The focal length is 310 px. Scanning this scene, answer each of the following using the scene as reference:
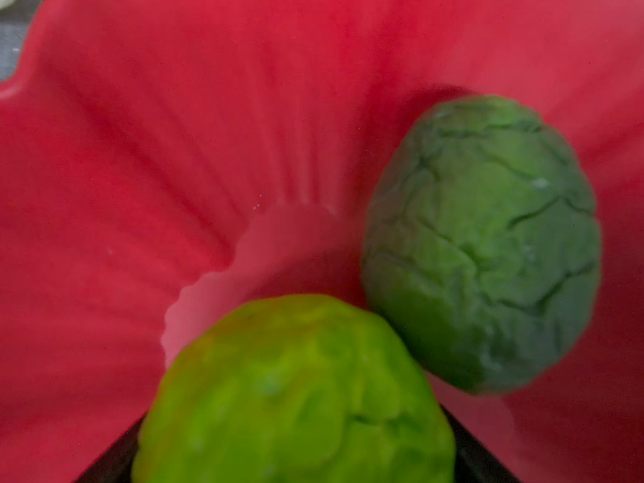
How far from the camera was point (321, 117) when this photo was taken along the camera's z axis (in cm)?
10.0

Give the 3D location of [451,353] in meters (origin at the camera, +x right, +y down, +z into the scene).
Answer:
(0.030, 0.024, 0.074)

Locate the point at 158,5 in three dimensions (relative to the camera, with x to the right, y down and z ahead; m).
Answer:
(-0.041, -0.055, 0.073)

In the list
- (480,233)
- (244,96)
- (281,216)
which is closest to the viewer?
(480,233)

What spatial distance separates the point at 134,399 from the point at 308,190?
9.1cm

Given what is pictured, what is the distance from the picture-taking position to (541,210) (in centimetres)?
6.9

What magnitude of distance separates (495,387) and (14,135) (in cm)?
12.4

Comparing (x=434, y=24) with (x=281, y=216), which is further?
(x=281, y=216)

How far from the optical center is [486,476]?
73 mm

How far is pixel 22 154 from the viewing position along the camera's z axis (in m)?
0.07

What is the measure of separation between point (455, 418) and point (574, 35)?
0.331 ft

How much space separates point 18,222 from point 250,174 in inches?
2.51

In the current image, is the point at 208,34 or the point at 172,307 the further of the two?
the point at 172,307

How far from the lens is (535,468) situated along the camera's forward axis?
0.12 meters

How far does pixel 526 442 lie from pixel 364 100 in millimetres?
128

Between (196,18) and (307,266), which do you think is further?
(307,266)

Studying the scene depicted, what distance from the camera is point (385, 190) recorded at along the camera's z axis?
0.288ft

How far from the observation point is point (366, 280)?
0.09m

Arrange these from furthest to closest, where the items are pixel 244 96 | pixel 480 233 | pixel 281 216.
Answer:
pixel 281 216
pixel 244 96
pixel 480 233

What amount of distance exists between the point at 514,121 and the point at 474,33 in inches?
1.23

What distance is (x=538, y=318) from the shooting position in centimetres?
6.9

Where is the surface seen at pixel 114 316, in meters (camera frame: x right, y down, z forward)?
(-0.069, 0.023, 0.097)

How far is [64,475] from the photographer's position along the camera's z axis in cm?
8.7
